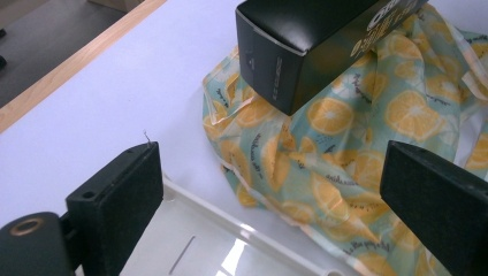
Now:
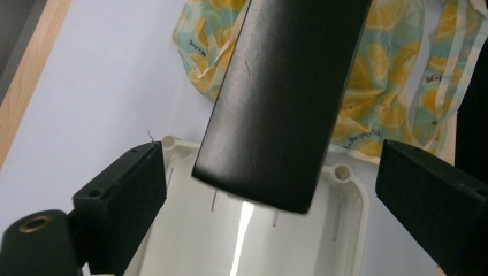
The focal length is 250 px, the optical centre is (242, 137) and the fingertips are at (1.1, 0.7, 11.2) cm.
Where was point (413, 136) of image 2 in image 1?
[431, 266]
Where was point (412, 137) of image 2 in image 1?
[429, 267]
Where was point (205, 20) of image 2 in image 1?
[239, 76]
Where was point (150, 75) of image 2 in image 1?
[168, 108]
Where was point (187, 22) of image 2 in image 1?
[222, 72]
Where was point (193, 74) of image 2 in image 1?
[209, 119]
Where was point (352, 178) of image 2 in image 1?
out of view
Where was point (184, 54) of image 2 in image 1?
[208, 99]
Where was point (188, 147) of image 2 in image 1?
[174, 191]
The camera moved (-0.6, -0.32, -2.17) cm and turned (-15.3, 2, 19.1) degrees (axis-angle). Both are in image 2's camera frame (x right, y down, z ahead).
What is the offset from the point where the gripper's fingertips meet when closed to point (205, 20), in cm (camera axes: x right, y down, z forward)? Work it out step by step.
Match in image 1: (239, 76)
Lens distortion: small, but the point shifts too little to triangulate reliably
Depth ≈ 26.9 cm
Right of the camera = (x − centre x) × depth ÷ focal length = (205 − 242) × 26.9 ÷ 250 = -4.0 cm
Down from the camera = (y − centre y) × depth ÷ focal length = (20 − 137) × 26.9 ÷ 250 = -12.6 cm
From the fingertips = (right, down, depth) − fingertips = (-4.0, -12.6, 26.9) − (1.1, 0.7, 11.2) = (-5.1, -13.3, 15.7) cm
Would the fingertips close on that exact spot? no
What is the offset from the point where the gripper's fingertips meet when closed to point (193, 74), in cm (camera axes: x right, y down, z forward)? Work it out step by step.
Match in image 1: (209, 119)
Lens distortion: small
With the camera's turn undone = (209, 119) rotated by (15.3, -2, -19.1) degrees = (182, 64)
Disparity in x = 182 − 193 = -11 px
Pixels from centre = 182 − 242 = -60 px
Depth = (focal length × move right − pixels from centre × move ahead) ÷ disparity = (250 × (-0.6) − (-60) × (-2.17)) ÷ (-11) = (-150 − 130.2) ÷ (-11) = -280.2 ÷ (-11) = 25.5 cm
Right of the camera = (x − centre x) × depth ÷ focal length = (193 − 242) × 25.5 ÷ 250 = -5.0 cm
Down from the camera = (y − centre y) × depth ÷ focal length = (74 − 137) × 25.5 ÷ 250 = -6.4 cm
From the fingertips = (right, down, depth) − fingertips = (-5.0, -6.4, 25.5) − (1.1, 0.7, 11.2) = (-6.1, -7.1, 14.3) cm
Would the fingertips close on that exact spot? no
